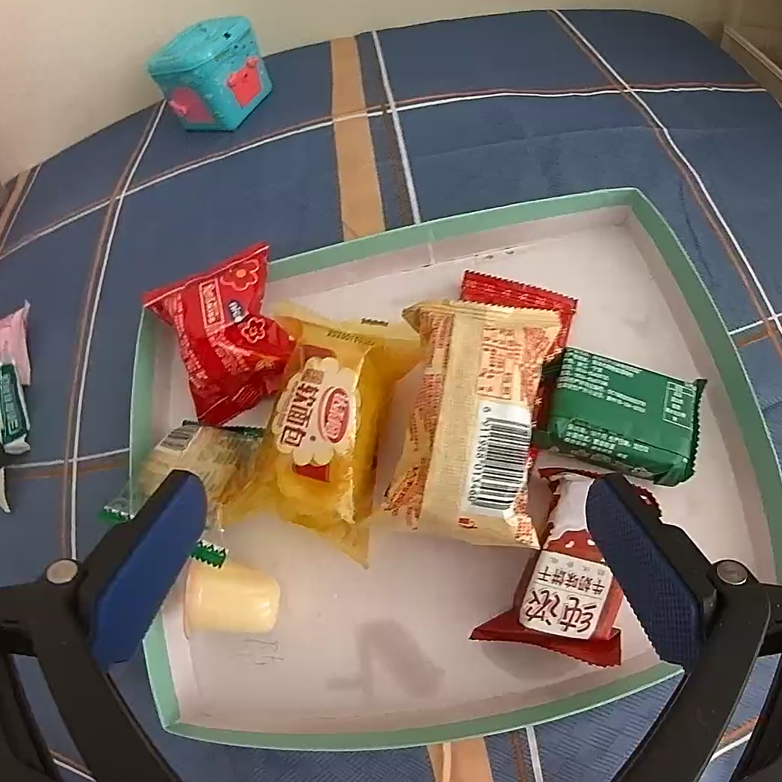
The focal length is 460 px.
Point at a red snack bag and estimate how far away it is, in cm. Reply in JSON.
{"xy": [232, 349], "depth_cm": 20.3}
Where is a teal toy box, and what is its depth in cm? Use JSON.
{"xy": [211, 73], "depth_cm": 29.9}
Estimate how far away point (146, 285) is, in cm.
28.2
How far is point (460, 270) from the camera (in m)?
0.25
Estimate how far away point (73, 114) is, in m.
0.39
